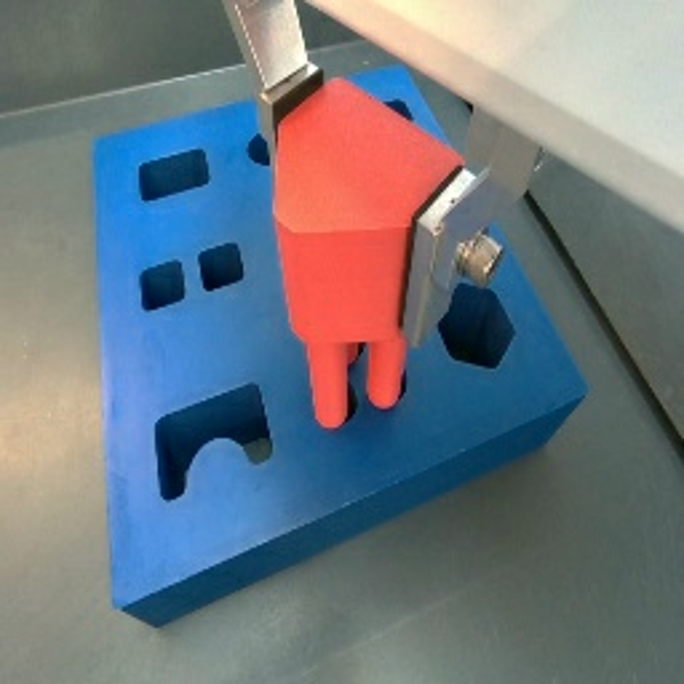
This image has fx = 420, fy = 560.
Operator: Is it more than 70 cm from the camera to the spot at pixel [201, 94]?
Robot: no
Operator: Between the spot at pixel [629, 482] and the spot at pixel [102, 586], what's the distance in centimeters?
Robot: 29
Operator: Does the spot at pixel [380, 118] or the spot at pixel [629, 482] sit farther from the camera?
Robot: spot at pixel [629, 482]
